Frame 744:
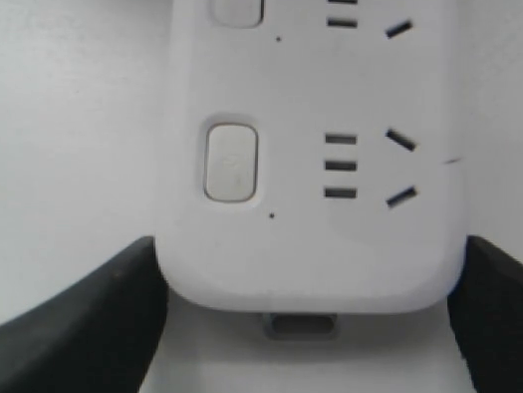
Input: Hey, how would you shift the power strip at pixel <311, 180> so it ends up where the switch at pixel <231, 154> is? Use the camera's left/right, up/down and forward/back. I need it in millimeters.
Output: left by 18, up by 6, forward by 2
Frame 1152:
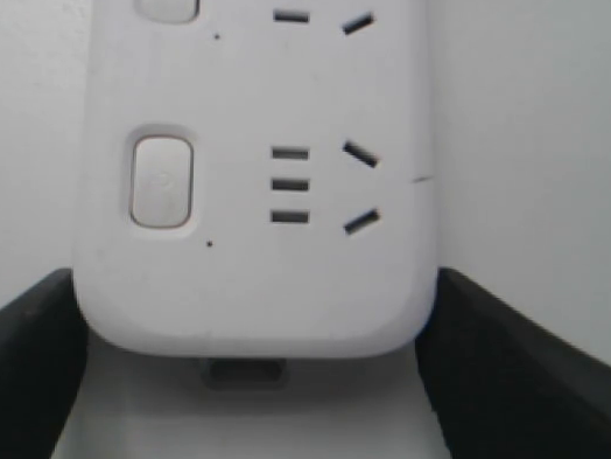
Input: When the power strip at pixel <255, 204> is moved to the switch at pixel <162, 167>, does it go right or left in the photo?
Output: left
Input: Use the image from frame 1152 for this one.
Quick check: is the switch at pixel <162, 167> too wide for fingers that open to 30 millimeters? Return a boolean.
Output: False
